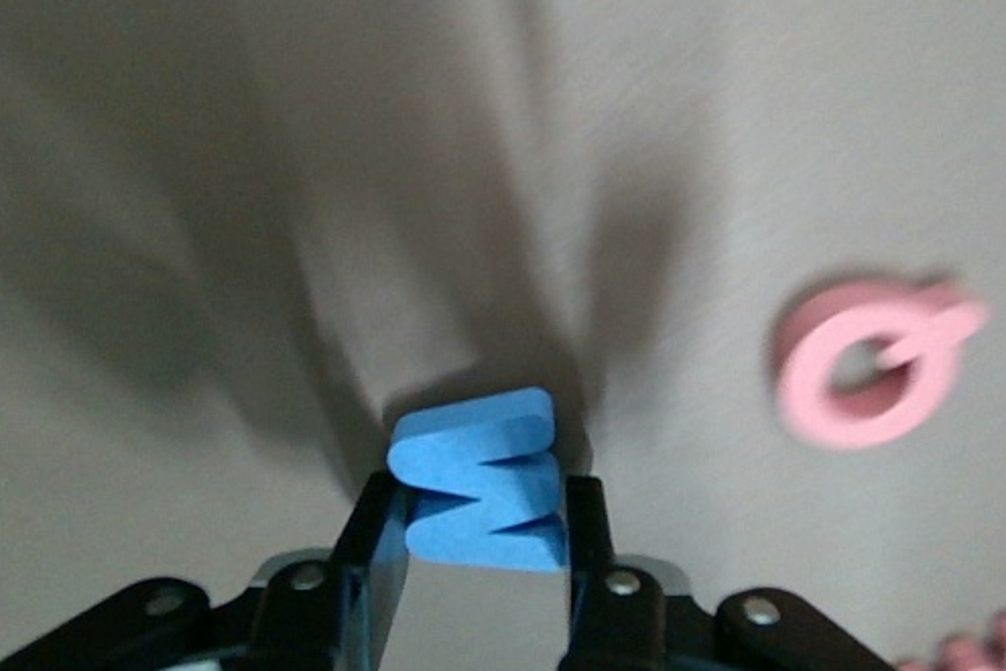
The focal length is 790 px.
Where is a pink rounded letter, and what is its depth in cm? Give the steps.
Location: (919, 328)
Edge pixels: (777, 364), (956, 364)
Size in pixels = 956 - 777 = 179 px
Physical size ≈ 3.3 cm
Depth = focal length * physical size / size in pixels = 790 * 3.3 / 179 = 14.6 cm
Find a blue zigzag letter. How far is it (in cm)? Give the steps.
Location: (480, 460)
Edge pixels: (422, 492), (560, 477)
Size in pixels = sqrt((560 - 422)^2 + (492 - 477)^2) = 139 px
Physical size ≈ 2.7 cm
Depth = focal length * physical size / size in pixels = 790 * 2.7 / 139 = 15.3 cm
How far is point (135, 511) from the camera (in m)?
0.154
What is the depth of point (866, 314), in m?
0.139
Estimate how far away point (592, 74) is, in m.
0.125
